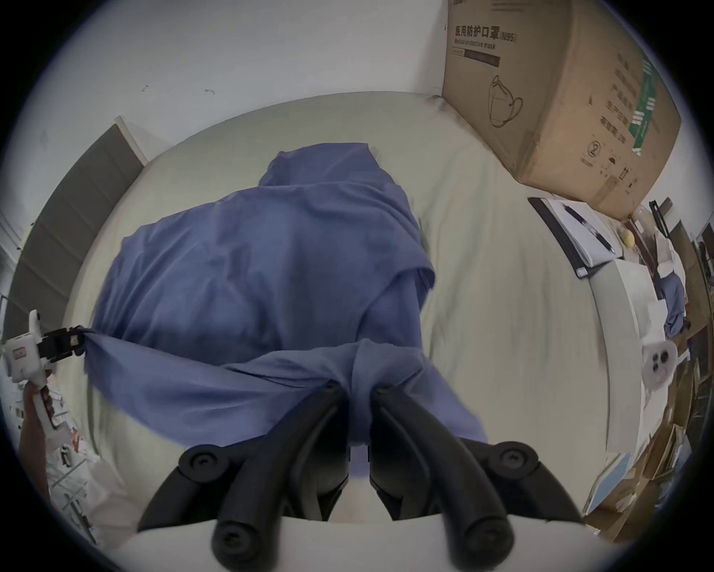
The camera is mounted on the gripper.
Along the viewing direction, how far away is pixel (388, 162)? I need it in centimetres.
Approximately 30.7cm.
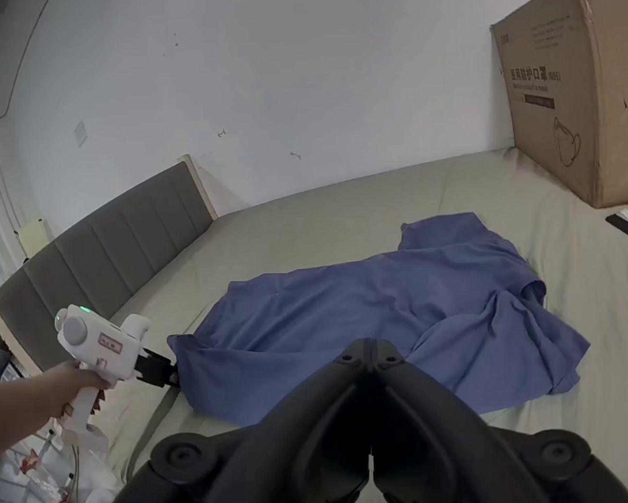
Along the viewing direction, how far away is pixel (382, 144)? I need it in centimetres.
Approximately 101.6cm.
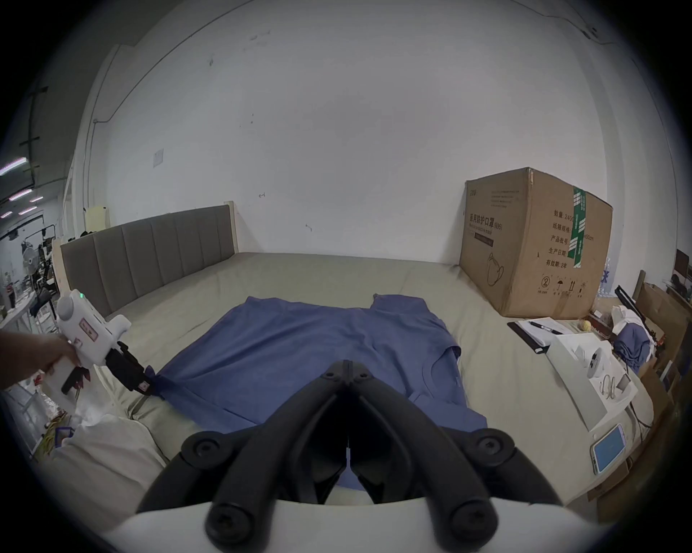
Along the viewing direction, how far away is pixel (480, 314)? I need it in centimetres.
Approximately 56.9cm.
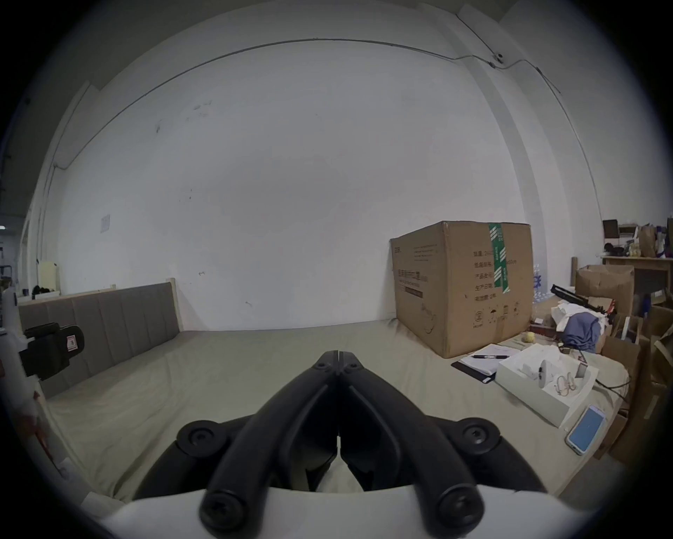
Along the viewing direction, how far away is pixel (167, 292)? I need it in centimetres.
Approximately 103.9cm.
